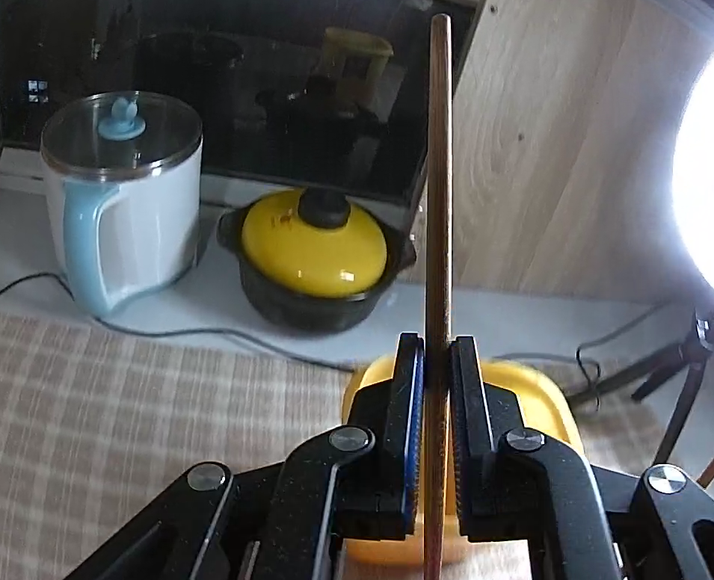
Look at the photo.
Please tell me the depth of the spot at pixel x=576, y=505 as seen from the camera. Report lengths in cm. 5.9
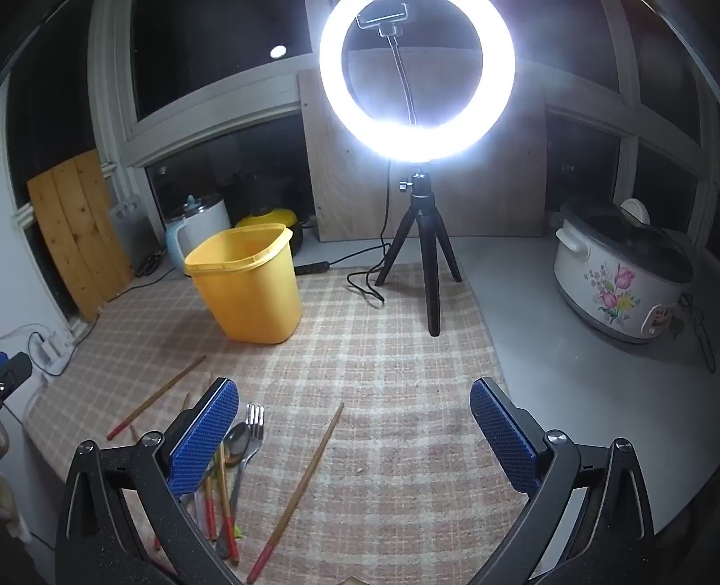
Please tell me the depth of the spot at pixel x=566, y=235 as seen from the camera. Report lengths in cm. 30.9
